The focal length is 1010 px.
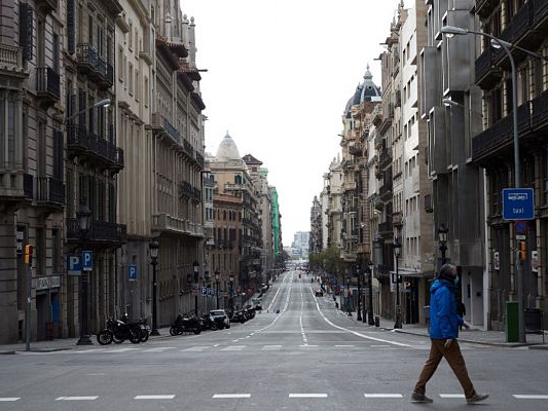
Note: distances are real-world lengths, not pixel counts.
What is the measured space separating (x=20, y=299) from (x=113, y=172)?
19.8m

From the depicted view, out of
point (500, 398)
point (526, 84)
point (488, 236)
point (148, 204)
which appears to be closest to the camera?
point (500, 398)

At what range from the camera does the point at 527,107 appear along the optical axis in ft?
123

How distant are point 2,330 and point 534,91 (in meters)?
21.9

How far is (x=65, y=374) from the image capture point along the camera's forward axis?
62.2ft

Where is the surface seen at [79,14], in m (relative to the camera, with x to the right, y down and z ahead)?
(-9.58, -9.40, 49.80)

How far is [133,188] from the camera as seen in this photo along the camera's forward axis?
66.9 metres

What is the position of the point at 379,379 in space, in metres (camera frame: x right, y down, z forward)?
(1.76, 2.90, 16.83)

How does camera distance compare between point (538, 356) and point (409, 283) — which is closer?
point (538, 356)

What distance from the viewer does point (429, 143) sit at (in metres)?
60.1

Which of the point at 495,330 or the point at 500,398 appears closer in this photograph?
the point at 500,398

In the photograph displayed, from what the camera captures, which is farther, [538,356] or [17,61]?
[17,61]

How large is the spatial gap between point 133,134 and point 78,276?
2024cm

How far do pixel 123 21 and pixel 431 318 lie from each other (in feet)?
168

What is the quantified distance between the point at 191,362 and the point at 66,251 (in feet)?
82.3

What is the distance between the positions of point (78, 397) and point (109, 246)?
3922 cm

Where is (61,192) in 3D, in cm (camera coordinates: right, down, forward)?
(-903, -55, 4286)

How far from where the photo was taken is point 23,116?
3805 cm

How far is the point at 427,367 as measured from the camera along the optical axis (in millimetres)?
13589

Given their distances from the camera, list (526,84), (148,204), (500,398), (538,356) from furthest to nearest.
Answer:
(148,204), (526,84), (538,356), (500,398)

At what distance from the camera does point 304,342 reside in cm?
3650

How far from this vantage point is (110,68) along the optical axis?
5502 centimetres

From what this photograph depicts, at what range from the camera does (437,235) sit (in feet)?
192
